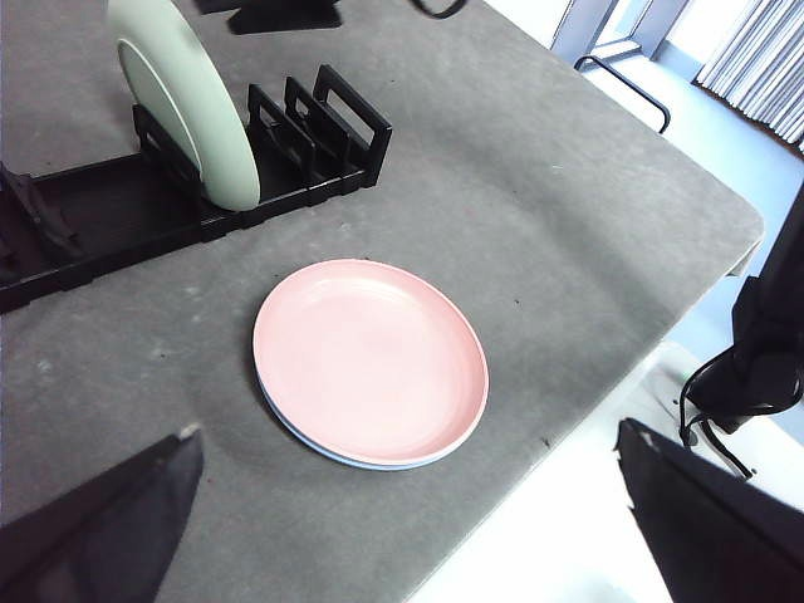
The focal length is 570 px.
### Which of the image's two halves, right or left, should you print if you want the part of the rack @ (101, 228) in the print?
Left

### Would nudging the camera leftward bring the green plate @ (181, 101) closer to the middle of the view?
Yes

